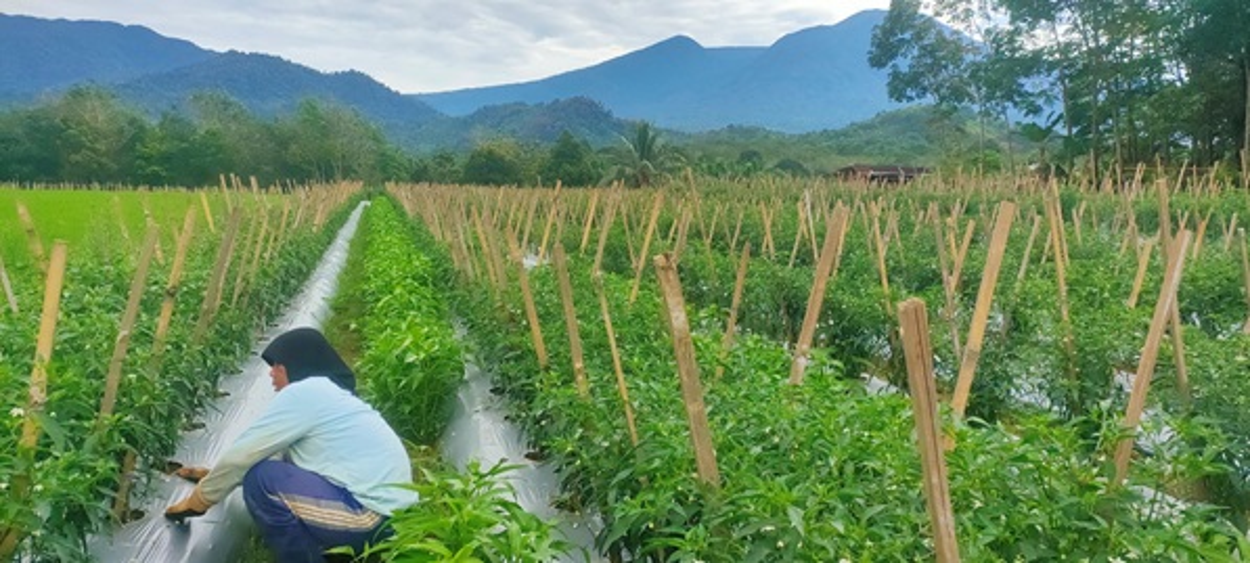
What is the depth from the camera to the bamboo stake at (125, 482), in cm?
394.4
